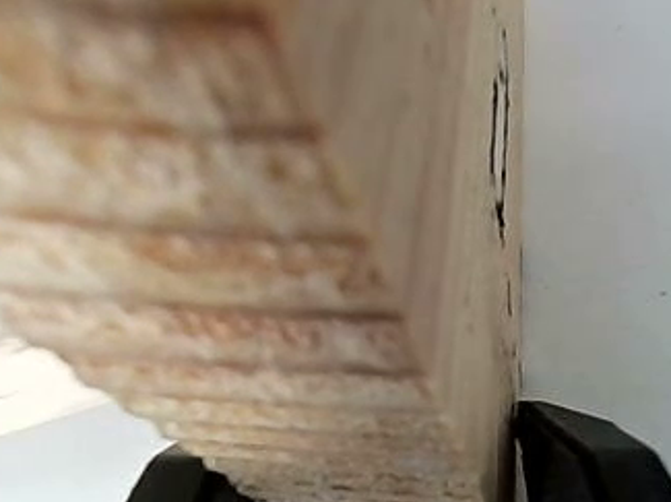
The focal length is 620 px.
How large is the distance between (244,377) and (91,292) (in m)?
0.014

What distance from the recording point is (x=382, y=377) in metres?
0.053

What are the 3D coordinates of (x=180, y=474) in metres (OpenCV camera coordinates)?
(-0.017, 0.024, 0.066)

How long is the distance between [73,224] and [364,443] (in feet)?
0.106

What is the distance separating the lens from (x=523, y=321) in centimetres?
11.0

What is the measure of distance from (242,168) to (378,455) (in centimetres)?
3.4

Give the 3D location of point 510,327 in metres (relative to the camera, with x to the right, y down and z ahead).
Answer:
(0.026, 0.011, 0.090)

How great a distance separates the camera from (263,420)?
0.193 feet

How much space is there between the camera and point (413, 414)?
0.056m

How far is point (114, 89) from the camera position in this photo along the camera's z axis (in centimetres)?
3.9

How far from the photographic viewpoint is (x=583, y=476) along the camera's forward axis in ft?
0.201

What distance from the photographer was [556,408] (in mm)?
77

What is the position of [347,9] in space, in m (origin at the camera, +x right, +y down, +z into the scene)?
(0.001, -0.014, 0.043)

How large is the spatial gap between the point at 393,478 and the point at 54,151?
4.5 centimetres

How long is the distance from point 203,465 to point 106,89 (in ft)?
0.140

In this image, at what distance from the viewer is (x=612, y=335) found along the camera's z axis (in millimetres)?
103

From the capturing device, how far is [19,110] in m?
0.041
